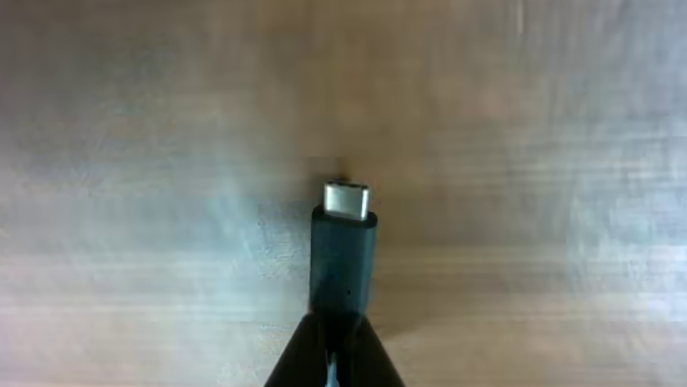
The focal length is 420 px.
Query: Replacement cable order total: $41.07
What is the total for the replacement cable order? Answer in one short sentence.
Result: The order total is $41.07.
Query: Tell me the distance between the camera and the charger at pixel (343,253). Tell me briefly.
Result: The camera is 82 mm from the charger at pixel (343,253).
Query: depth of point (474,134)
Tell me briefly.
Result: About 72 mm from the camera.
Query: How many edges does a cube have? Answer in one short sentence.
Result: A cube has 12 edges.
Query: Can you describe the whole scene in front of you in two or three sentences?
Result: A black cable connector with a silver metal tip is near the middle of the view, pointing away from me. Dark gripper fingers are at the bottom edge, right by the connector's lower end. The background is a blurry brownish surface with pale, shiny reflections on it.
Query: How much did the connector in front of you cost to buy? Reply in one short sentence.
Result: I can't tell what it cost from the photo.
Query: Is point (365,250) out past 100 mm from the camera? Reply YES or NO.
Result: NO
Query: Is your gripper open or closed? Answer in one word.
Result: Closed
